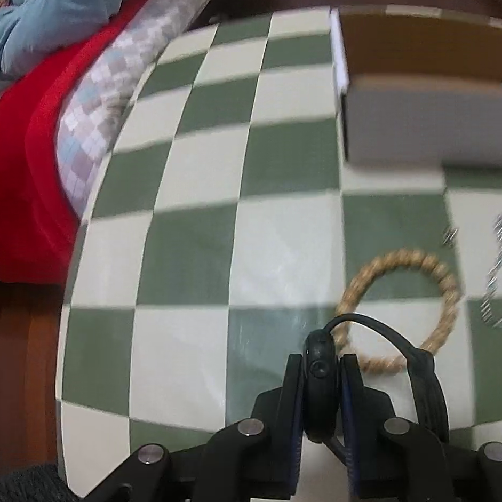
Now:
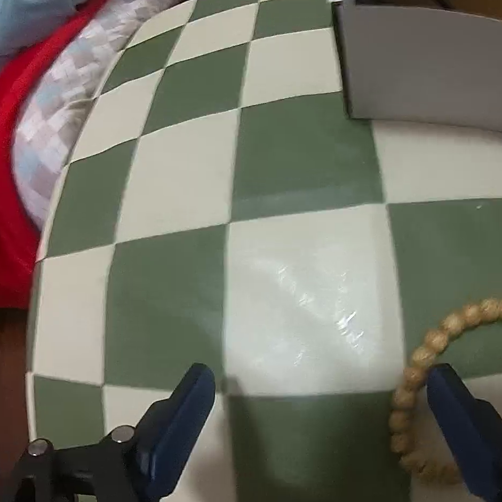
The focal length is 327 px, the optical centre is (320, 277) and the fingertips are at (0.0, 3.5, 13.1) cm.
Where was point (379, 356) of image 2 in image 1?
[328, 284]
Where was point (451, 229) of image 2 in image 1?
[383, 209]
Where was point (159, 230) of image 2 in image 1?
[187, 203]
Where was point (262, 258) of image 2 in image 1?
[258, 223]
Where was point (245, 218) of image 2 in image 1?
[249, 198]
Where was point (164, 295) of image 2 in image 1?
[188, 246]
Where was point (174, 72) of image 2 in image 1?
[199, 91]
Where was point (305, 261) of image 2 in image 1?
[286, 226]
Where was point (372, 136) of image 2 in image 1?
[338, 148]
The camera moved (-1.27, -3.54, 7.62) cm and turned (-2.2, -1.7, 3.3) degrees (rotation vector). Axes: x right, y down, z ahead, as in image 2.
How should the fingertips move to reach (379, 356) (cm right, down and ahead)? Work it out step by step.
Match in image 1: (328, 284)
Lens distortion: small
Corrected for the turn = (328, 284) rotated by (2.2, 1.7, -3.3) degrees = (338, 271)
Shift in y = 271 - 356 = -85 px
Pixels from centre = 271 - 277 = -6 px
Depth = (focal length * move down - pixels from centre * move ahead) / shift = (327 * (-3.54) - (-6) * 7.62) / (-85) = (-1157.58 - (-45.72)) / (-85) = -1111.86 / (-85) = 13.1 cm
Right of the camera = (x - centre x) * depth / focal length = (379 - 320) * 13.1 / 327 = 2.4 cm
Down from the camera = (y - centre y) * depth / focal length = (356 - 277) * 13.1 / 327 = 3.2 cm
From the fingertips = (right, down, depth) - fingertips = (2.4, 3.2, 13.1) - (0.0, 3.5, 13.1) = (2.4, -0.3, 0.0) cm
Is that point where the fingertips would close? maybe
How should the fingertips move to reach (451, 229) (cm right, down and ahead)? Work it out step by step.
Match in image 1: (383, 209)
Lens distortion: too large to triangulate
Depth by eye: about 13.6 cm
Right of the camera: about 5.8 cm
Down from the camera: about -2.1 cm
From the fingertips = (right, down, depth) - fingertips = (5.8, -2.1, 13.6) - (0.0, 3.5, 13.1) = (5.8, -5.6, 0.5) cm
Is that point where the fingertips would close? no
